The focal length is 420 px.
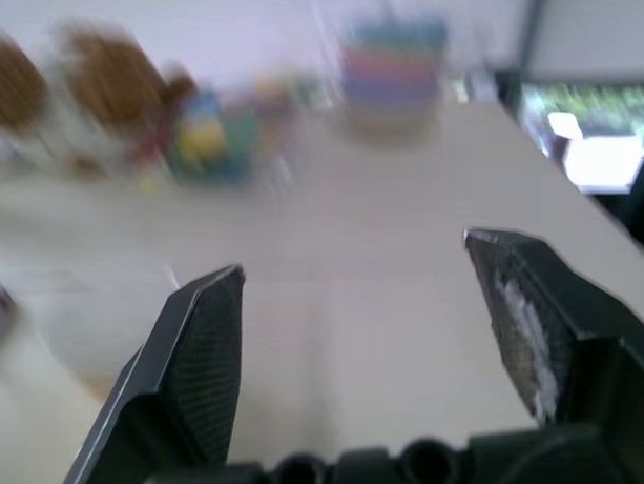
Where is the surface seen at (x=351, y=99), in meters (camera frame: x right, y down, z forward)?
(0.033, -0.159, 0.464)

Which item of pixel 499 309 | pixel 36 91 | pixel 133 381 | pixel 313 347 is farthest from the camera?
pixel 36 91

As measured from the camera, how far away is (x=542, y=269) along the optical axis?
0.229 ft

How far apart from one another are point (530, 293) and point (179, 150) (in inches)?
16.06

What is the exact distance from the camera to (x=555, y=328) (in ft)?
0.208

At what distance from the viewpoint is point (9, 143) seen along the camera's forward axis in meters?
0.434

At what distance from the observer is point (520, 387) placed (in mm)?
75

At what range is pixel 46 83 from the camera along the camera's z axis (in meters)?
0.388

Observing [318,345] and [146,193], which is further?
[146,193]

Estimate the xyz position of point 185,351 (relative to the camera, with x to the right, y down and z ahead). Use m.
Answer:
(-0.022, 0.018, 0.067)

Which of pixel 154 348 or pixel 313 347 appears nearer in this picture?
pixel 154 348

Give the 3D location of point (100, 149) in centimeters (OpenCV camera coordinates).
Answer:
(-23.1, -9.6, 42.6)

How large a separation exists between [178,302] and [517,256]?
0.062 meters

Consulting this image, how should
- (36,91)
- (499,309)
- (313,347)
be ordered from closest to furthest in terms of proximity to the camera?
(499,309) → (313,347) → (36,91)

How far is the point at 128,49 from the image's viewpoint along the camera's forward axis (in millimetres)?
432

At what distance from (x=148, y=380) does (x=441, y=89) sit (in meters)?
0.463

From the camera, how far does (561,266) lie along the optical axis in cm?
7.0

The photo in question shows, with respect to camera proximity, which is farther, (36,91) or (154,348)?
(36,91)

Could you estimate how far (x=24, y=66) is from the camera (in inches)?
14.68

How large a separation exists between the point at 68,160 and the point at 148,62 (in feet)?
0.446

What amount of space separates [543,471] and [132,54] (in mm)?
502

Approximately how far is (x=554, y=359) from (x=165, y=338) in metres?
0.062

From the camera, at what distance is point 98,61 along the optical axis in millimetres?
408
